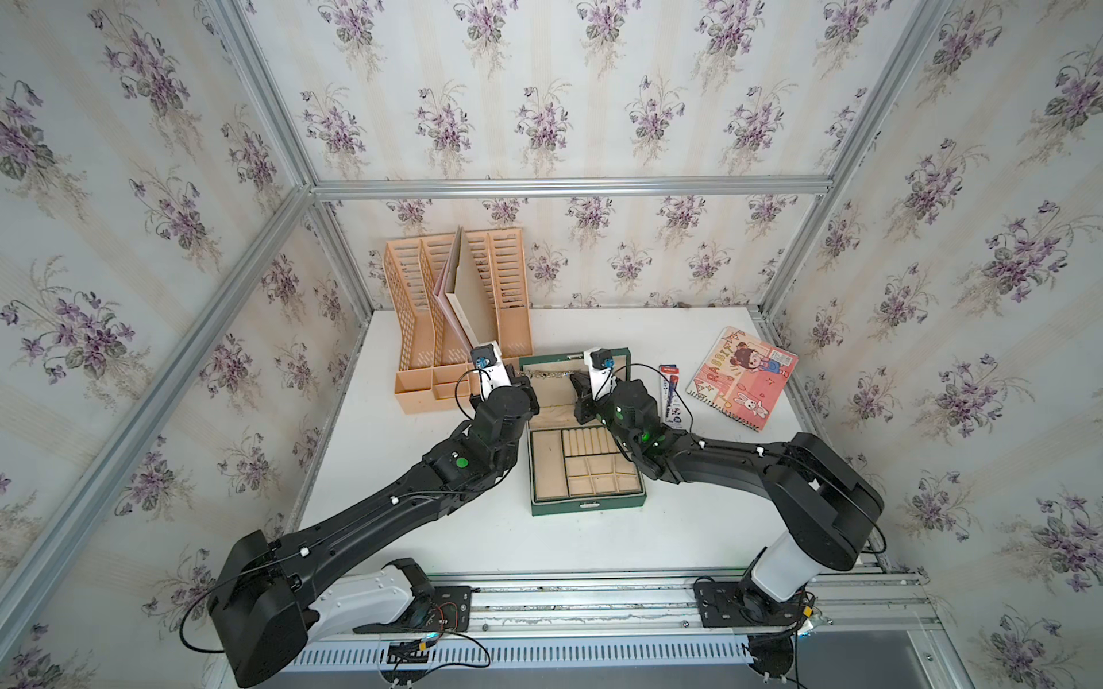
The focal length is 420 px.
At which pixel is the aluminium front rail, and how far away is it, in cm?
(536, 605), 76.2 cm
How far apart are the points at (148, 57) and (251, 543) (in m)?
0.688
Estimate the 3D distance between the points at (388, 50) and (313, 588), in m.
0.881
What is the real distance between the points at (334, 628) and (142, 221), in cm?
61.6
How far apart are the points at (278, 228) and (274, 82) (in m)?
0.275
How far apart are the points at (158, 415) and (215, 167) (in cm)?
44.8
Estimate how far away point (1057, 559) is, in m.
0.579
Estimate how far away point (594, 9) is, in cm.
75.0
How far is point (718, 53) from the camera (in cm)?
80.1
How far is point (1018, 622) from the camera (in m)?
0.623
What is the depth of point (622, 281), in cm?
121.4
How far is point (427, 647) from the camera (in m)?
0.703
